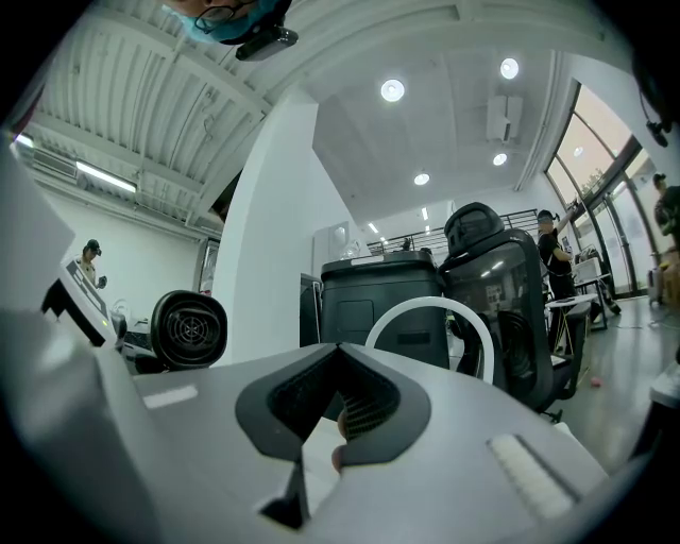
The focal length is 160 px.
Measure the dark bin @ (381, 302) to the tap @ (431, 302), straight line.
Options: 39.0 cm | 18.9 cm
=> 39.0 cm
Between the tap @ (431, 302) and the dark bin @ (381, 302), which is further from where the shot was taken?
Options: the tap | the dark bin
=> the dark bin
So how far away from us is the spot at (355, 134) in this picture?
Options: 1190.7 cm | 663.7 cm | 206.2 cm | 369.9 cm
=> 369.9 cm
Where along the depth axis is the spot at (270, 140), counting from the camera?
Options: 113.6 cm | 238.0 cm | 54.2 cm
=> 54.2 cm
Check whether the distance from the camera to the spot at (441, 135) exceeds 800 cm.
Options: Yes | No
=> No
